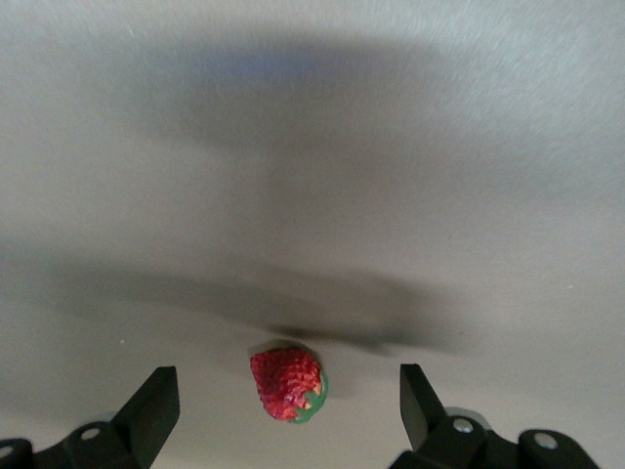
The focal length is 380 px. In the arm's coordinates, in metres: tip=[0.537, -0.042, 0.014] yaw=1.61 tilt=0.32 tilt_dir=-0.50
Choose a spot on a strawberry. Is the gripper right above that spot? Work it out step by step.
Strawberry: at (291, 383)
Where the gripper would land: (292, 367)
Offset right in the picture ≈ 0.001 m
Offset up in the picture ≈ -0.004 m
Picture right, in the arm's axes = (cos(yaw), sin(yaw)) = (cos(1.61), sin(1.61)) = (-0.039, 0.999)
Picture up, in the arm's axes = (-sin(yaw), cos(yaw)) = (-0.999, -0.039)
Move = offset right × picture right + offset up × picture up = 0.001 × (-0.039, 0.999) + (-0.004) × (-0.999, -0.039) = (0.004, 0.001) m
Target = tip + move = (0.537, -0.042) + (0.004, 0.001) = (0.541, -0.041) m
Length of the move = √(0.004² + 0.001²) = 0.004 m
Lined up (within 0.02 m)? 0.004 < 0.02, so yes
